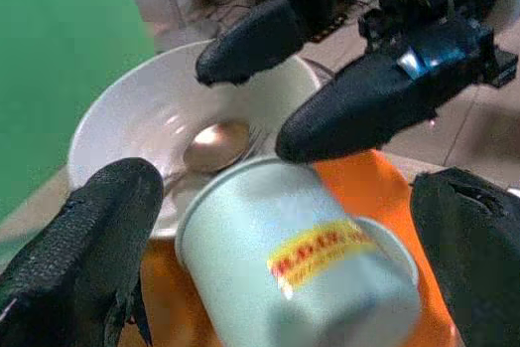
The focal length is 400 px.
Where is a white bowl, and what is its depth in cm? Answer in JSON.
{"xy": [151, 113], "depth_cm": 29.8}
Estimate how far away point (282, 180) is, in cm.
18.5
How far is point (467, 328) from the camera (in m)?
0.076
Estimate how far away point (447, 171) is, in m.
0.092
